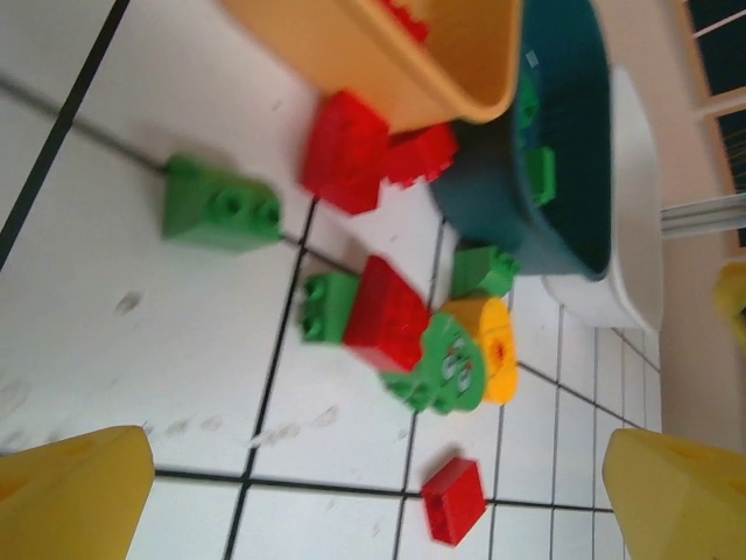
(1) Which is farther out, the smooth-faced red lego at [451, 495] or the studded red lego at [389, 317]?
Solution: My answer is the smooth-faced red lego.
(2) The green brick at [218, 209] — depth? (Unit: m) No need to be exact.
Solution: Roughly 0.15 metres.
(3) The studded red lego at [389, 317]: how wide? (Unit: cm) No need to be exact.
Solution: I'd say 4 centimetres.
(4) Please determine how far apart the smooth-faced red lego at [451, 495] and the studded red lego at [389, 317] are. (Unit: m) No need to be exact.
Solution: Estimated: 0.12 metres.
